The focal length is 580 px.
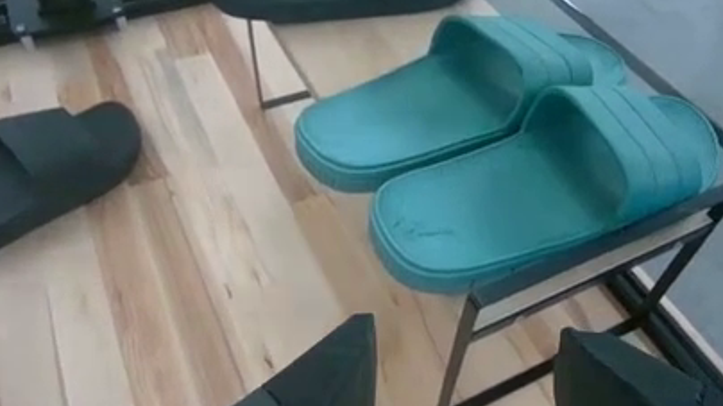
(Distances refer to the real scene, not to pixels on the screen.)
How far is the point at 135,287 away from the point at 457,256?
0.31 m

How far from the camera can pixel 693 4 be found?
97.26 inches

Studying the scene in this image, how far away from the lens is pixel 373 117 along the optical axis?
0.40 m

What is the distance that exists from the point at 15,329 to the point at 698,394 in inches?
21.00

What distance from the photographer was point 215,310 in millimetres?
499

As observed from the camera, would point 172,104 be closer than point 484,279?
No

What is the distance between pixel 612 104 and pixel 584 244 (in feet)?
0.30

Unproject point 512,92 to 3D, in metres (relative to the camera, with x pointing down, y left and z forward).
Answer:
(-0.075, -0.103, 0.390)

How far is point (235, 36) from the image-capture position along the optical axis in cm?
76.0

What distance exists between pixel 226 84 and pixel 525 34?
399 mm

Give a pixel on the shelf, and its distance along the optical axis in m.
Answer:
(677, 244), 0.374 m

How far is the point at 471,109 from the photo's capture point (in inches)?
16.01

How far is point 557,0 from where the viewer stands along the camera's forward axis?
2.38 meters

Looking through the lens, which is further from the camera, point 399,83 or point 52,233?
point 52,233

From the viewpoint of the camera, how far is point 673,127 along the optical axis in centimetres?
36.4

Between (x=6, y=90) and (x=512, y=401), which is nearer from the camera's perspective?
(x=512, y=401)

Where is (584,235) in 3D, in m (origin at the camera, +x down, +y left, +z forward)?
(0.019, -0.132, 0.333)

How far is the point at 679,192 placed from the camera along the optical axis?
1.109 ft
